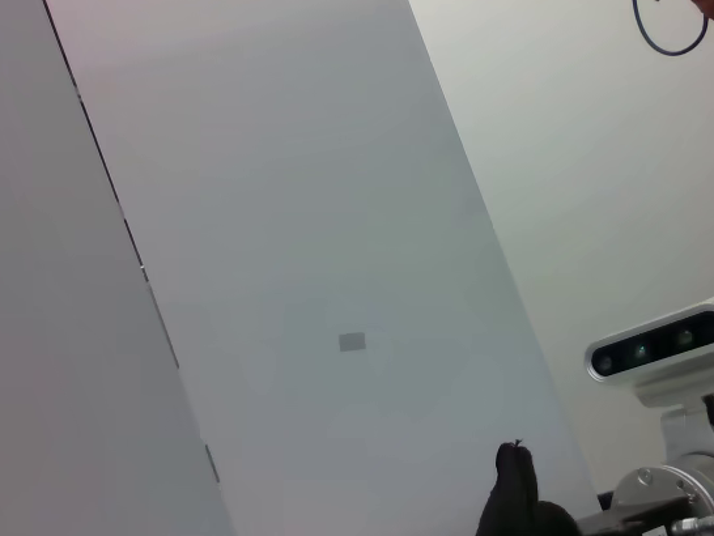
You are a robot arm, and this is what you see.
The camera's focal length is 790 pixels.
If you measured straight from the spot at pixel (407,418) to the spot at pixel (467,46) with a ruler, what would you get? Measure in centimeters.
about 85.1 centimeters
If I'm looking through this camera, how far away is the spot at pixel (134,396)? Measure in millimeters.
about 844 millimeters
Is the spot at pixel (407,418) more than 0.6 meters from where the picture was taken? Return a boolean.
true
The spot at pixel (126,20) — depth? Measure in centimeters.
about 94.8 centimeters
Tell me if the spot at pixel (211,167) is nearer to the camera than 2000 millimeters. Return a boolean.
true
